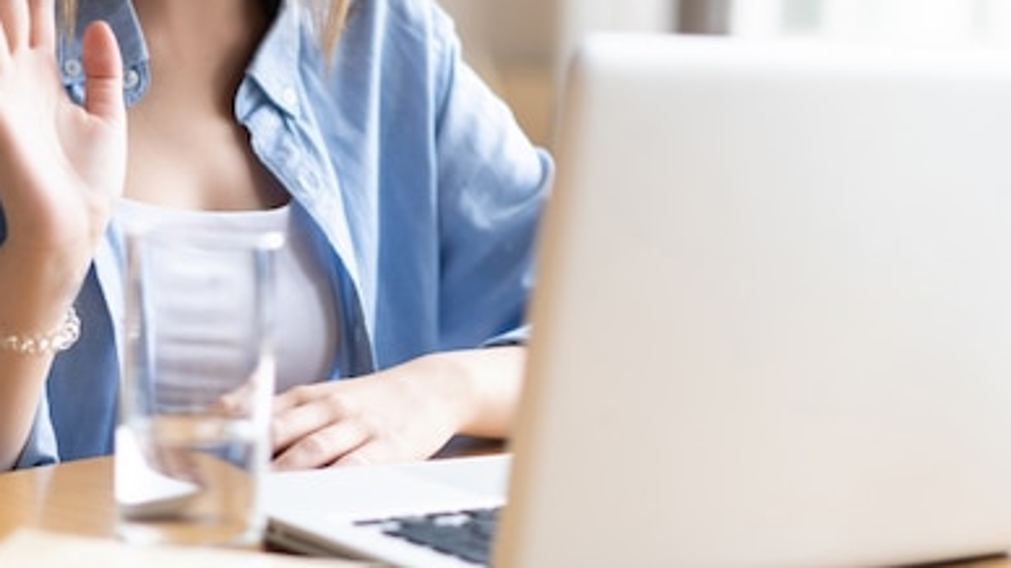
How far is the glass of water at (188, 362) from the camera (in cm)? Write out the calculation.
Opposite edges: (204, 223), (186, 544)
Real size ~ 13.4 cm
Size in the image = sqrt((204 - 186)**2 + (544 - 223)**2) = 322 px
Focal length ~ 2260 px
Distance = focal length * real size / size in the image = 2260 * 13.4 / 322 = 94.0 cm
